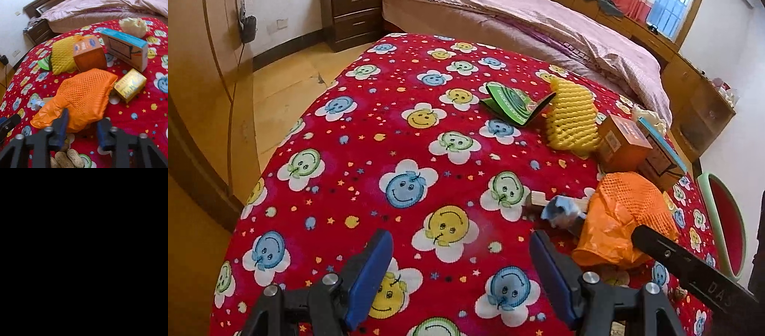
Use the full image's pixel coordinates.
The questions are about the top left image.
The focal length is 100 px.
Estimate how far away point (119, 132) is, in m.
0.072
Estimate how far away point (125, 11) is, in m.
0.556
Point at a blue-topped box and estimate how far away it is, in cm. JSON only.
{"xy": [125, 50], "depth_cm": 13.7}
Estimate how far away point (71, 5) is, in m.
1.240
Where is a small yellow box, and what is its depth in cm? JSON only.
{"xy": [129, 84], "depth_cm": 11.7}
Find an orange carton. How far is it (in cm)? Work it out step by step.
Location: (89, 55)
Edges: (74, 59), (103, 50)
Span in the image = √((103 - 74)² + (59 - 50)²) = 30 px
Real span ≈ 4.7 cm
Distance from the camera = focal length × real span / span in the image = 100 × 4.7 / 30 = 15.7 cm
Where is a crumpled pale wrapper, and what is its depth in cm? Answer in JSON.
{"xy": [133, 24], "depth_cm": 16.0}
